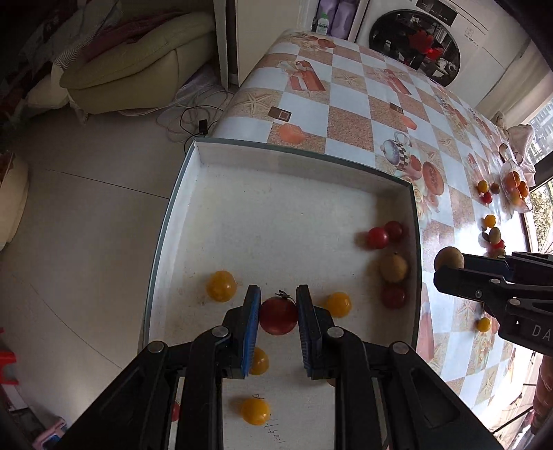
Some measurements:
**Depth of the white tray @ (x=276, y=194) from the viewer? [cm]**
approximately 19.0 cm

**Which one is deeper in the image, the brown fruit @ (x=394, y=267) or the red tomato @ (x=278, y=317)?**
the brown fruit

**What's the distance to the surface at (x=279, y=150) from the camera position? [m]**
approximately 0.170 m

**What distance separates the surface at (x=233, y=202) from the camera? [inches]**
approximately 7.2 in

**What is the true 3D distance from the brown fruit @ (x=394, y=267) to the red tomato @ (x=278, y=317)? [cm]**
approximately 11.4 cm

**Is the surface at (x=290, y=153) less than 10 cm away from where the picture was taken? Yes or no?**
no

